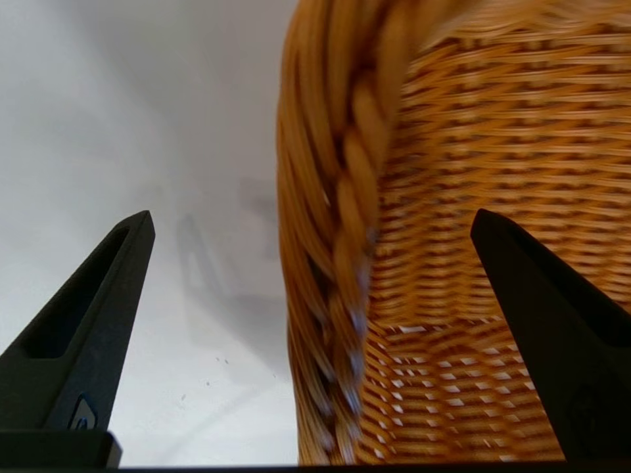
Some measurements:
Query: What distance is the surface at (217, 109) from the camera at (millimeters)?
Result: Its depth is about 137 mm.
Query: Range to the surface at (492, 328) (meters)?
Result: 0.192 m.
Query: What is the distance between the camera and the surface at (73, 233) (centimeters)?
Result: I'd say 15.2 cm.
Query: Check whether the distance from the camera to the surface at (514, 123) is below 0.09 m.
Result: No.
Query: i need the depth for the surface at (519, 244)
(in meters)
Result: Estimated at 0.106 m.
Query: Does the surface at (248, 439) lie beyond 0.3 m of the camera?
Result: No.
